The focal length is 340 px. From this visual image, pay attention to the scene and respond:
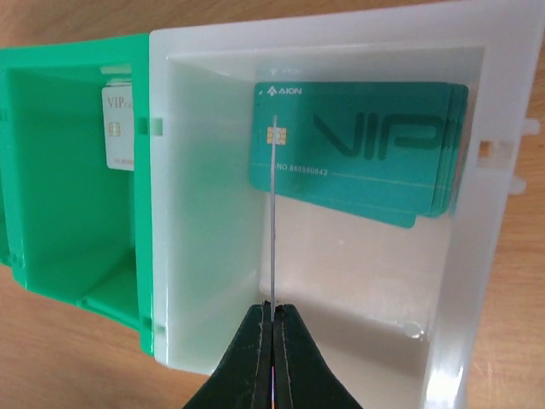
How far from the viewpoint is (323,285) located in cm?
19.4

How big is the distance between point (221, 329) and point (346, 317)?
0.231 ft

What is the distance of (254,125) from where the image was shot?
0.577 ft

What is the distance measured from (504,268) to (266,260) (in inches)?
4.83

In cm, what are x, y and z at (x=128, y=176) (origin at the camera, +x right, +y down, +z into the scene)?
(-11.0, -2.2, 25.5)

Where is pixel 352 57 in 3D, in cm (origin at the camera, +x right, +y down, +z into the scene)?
(2.4, -4.4, 10.1)

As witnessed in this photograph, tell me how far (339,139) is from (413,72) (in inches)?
1.78

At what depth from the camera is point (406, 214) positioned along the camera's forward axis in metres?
0.148

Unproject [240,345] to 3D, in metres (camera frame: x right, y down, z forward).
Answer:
(-0.007, 0.029, 0.069)

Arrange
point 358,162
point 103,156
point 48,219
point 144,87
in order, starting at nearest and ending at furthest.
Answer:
point 144,87 < point 358,162 < point 48,219 < point 103,156

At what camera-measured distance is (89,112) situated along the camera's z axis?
22.1 cm

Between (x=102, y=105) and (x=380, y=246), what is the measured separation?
200mm

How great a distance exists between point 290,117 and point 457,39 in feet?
0.304

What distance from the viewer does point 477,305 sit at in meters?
0.086

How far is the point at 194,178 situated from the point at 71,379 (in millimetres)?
356

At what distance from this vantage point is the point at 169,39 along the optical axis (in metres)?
0.120

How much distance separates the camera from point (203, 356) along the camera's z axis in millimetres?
174

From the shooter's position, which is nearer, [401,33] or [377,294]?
[401,33]

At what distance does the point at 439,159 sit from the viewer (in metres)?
0.137

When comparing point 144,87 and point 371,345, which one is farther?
point 371,345

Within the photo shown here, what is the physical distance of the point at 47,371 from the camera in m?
0.395

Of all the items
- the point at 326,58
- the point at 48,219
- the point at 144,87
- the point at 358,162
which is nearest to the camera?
the point at 326,58

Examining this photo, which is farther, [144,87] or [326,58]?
[144,87]
